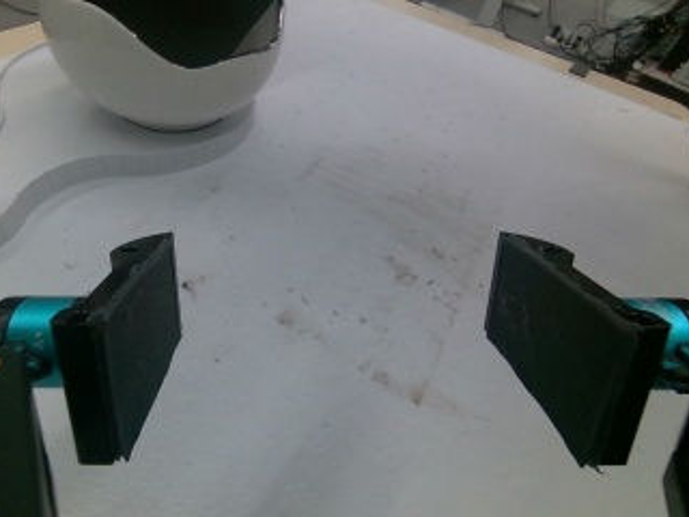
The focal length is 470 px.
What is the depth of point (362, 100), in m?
0.392
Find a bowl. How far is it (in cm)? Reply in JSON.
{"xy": [171, 59], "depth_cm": 23.6}
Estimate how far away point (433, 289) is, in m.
0.256
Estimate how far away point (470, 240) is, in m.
0.290
